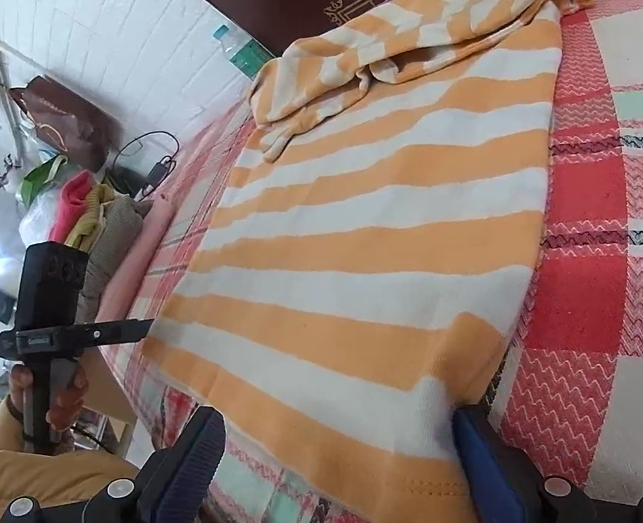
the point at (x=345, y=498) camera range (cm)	12.2
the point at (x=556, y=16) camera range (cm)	16.5
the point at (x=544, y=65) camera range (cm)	16.0
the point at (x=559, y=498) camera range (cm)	5.7
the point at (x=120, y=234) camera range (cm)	54.9
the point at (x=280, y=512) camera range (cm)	14.3
